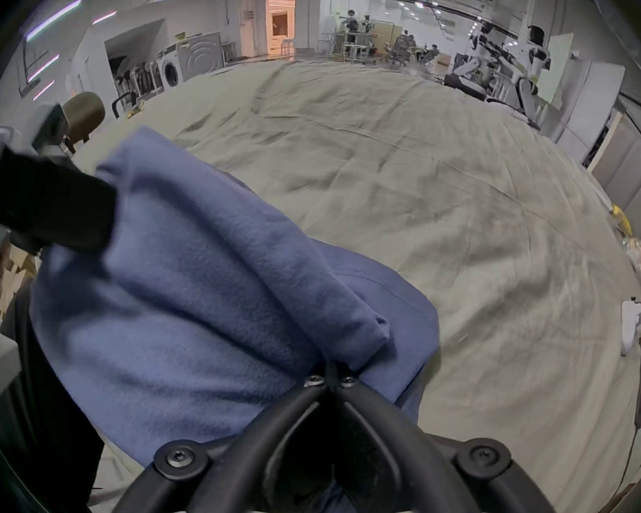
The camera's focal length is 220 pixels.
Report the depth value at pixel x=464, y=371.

Estimated at 3.9 inches.

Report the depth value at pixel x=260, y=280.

Estimated at 4.3 inches.

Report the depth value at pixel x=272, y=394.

Estimated at 3.7 inches.

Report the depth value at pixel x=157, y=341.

Estimated at 3.6 inches.

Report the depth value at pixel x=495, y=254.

Estimated at 5.6 inches.

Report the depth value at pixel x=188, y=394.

Estimated at 3.2 inches.

